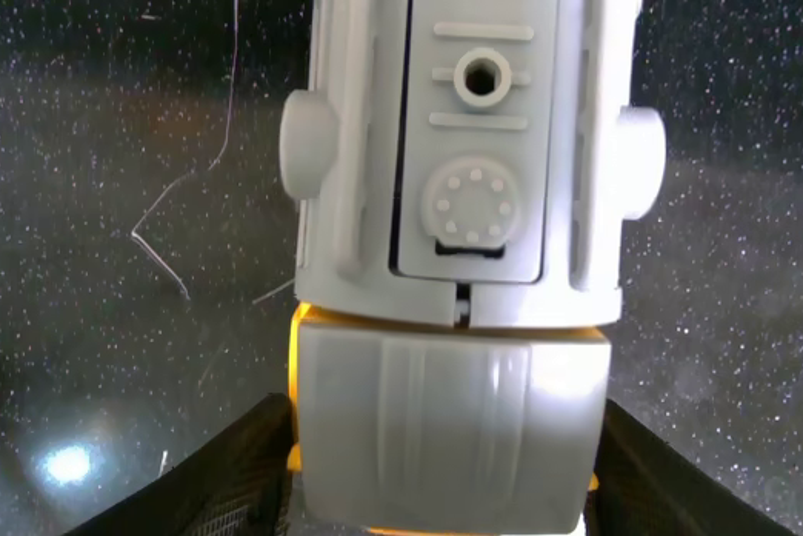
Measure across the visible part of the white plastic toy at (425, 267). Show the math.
Physical size ~ 4.7 cm
Edge pixels: (297, 267), (617, 267)
Size in the image = 617 - 297 = 320 px
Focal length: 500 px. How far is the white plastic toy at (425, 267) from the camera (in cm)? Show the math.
Distance from the camera = focal length * physical size / size in the image = 500 * 4.7 / 320 = 7.3 cm
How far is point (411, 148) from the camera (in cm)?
7.1
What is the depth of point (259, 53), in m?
0.132
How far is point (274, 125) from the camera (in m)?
0.131
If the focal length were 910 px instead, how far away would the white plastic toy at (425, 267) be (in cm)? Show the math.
Distance from the camera = focal length * physical size / size in the image = 910 * 4.7 / 320 = 13.4 cm
